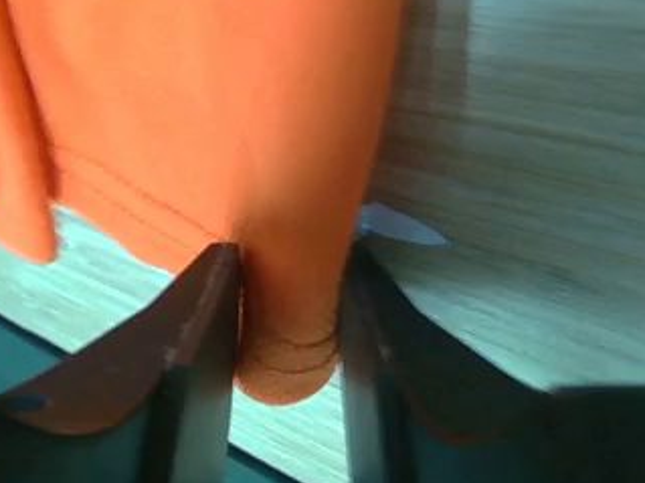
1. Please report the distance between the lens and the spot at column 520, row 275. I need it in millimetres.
129mm
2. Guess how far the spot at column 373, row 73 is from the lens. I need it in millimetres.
120mm
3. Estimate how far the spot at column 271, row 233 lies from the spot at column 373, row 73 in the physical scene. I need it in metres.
0.036m
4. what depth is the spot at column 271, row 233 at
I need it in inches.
5.6in
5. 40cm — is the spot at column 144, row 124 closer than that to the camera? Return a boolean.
True
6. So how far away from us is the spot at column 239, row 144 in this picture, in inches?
5.6in
